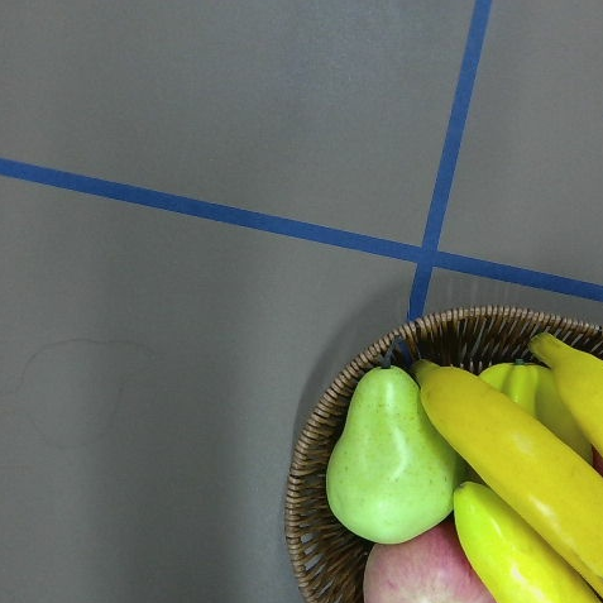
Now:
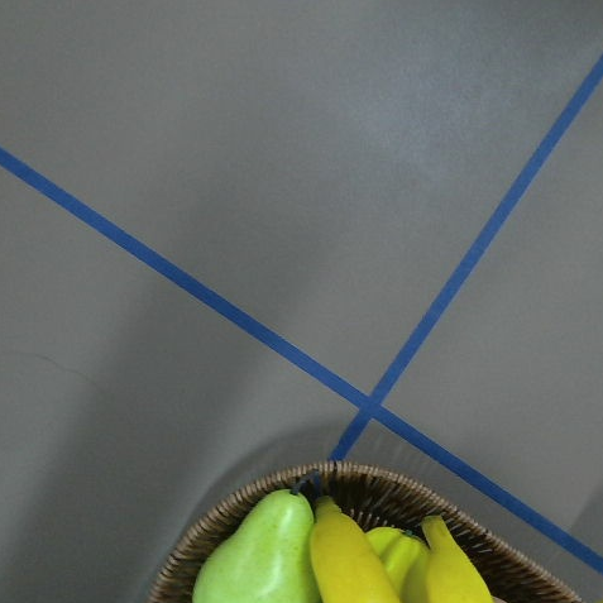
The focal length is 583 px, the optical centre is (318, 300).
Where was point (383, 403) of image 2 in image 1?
[440, 248]
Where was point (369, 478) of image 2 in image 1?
[457, 323]
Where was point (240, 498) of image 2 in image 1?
[335, 394]
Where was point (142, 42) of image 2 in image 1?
out of view
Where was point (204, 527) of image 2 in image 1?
[311, 437]
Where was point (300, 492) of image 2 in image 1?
[391, 364]
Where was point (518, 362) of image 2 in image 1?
[567, 145]
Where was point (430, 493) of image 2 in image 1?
[526, 313]
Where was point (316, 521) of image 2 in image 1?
[420, 385]
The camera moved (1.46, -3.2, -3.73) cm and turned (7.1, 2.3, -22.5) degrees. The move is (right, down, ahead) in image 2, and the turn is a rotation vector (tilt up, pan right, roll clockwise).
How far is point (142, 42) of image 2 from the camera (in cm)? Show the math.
Same point in image 1: out of view, so can't triangulate
Estimated depth ≈ 40.2 cm
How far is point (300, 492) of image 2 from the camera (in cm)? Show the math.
Same point in image 1: (391, 364)
Lens distortion: small
Corrected for the turn = (391, 364) rotated by (-7.1, -2.3, 22.5) degrees = (325, 456)
Disparity in y = 456 − 492 = -36 px
Pixels from centre = 456 − 300 = 156 px
Depth = (focal length × move down − pixels from centre × move ahead) / disparity = (583 × (-3.2) − 156 × (-3.73)) / (-36) = (-1865.6 − (-581.88)) / (-36) = -1283.72 / (-36) = 35.7 cm
